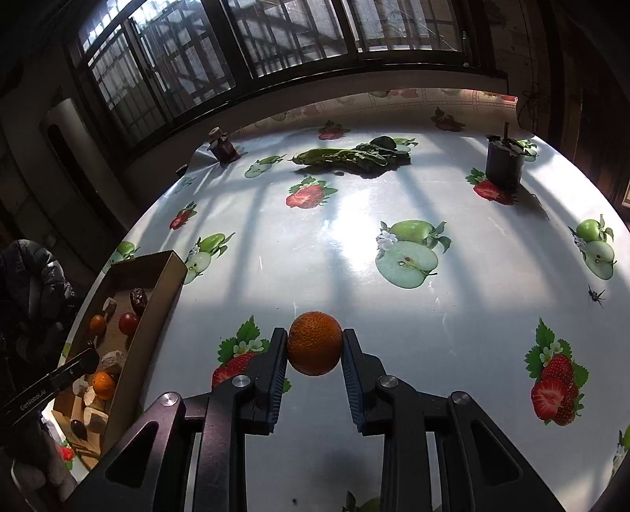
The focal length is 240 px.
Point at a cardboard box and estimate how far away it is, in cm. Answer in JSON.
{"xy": [160, 283], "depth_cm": 24.9}
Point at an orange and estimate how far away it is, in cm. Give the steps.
Pixel: (314, 344)
Endpoints: (287, 343), (341, 343)
Span in the image = 341 - 287 = 54 px
Physical span ≈ 2.5 cm
Distance = focal length × physical span / span in the image = 240 × 2.5 / 54 = 11.1 cm
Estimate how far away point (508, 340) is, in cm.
13.6
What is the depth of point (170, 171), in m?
1.413
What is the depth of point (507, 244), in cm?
18.8
